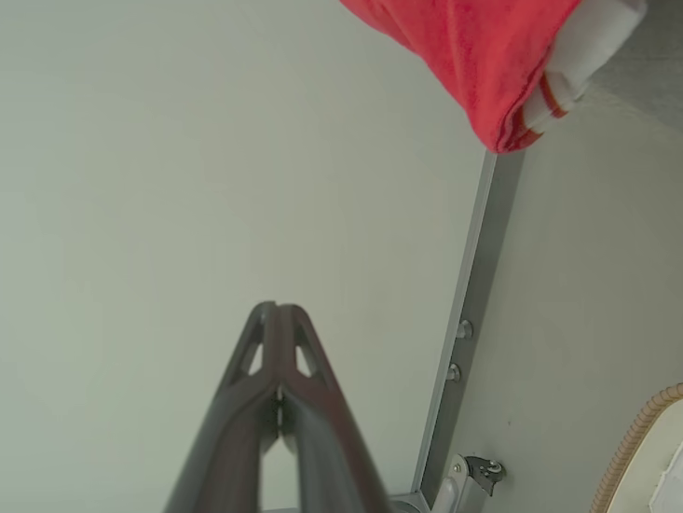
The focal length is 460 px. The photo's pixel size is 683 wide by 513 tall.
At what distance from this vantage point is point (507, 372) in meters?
0.881

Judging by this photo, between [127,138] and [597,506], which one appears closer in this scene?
[597,506]

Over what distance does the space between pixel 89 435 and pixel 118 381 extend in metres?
0.145

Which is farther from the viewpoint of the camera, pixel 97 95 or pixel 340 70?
pixel 340 70

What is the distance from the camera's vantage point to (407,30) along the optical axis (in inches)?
7.43

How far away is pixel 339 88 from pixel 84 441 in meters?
0.773

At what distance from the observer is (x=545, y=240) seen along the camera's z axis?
791 millimetres

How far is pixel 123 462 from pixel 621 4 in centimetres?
98.3

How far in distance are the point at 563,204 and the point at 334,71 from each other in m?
0.395

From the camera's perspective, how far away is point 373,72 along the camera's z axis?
68.9 centimetres

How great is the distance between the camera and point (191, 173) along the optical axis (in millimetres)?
671

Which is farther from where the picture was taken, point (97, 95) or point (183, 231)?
point (183, 231)

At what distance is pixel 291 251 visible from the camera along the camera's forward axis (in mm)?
759

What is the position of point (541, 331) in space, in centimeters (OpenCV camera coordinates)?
(32.2, 12.3, 79.3)

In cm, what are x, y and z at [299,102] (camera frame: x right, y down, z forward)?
(-6.1, -21.8, 67.8)

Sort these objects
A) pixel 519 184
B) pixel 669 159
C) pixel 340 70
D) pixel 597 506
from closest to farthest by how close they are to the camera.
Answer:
pixel 597 506 < pixel 669 159 < pixel 340 70 < pixel 519 184

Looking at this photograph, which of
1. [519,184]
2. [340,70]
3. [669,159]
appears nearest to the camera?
[669,159]

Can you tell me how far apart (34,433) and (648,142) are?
1.055 metres

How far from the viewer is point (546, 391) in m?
0.780

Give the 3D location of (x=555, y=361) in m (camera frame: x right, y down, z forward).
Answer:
(0.333, 0.165, 0.762)

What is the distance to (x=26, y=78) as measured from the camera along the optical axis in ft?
1.853

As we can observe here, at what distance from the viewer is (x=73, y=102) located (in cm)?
59.2

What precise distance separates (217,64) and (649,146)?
0.548m
